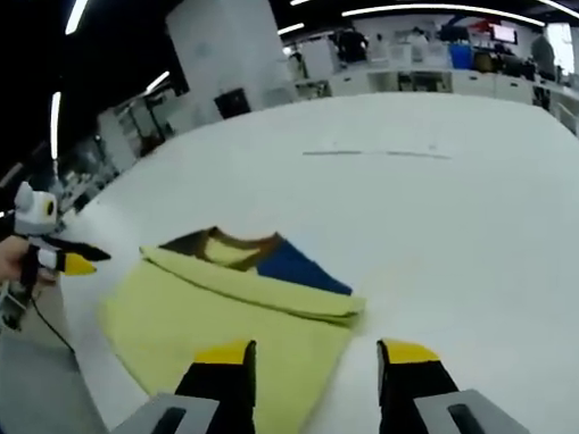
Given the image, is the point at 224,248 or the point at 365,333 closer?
the point at 365,333

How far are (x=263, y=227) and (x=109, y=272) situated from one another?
0.360m

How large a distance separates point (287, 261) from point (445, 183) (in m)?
0.237

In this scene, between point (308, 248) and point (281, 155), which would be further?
point (281, 155)

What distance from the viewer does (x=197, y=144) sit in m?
1.027

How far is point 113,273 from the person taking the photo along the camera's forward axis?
381mm

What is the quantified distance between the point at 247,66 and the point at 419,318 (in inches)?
122.03

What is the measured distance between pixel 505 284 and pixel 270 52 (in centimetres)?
350.0

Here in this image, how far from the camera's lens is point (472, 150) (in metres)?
0.329

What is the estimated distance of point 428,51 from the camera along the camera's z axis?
152.9 cm

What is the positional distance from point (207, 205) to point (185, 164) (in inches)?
17.81

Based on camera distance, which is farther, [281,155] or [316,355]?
[281,155]

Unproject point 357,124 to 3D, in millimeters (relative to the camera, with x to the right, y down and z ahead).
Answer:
(169, -241, 571)

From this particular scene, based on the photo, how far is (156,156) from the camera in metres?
1.349

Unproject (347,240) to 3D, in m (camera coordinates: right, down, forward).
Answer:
(0.063, 0.025, 0.256)

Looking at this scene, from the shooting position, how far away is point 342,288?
204 mm

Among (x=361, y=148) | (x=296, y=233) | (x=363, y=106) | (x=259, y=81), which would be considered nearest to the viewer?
(x=296, y=233)

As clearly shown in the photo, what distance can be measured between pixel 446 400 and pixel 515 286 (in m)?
0.168

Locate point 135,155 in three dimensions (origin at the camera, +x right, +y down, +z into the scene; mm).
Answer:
(-4676, -1947, 6091)

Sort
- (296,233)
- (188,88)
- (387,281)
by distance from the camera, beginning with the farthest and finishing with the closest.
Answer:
(188,88), (296,233), (387,281)

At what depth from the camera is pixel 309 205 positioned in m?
0.334

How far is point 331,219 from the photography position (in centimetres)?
29.4

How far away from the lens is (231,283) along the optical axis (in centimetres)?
24.6
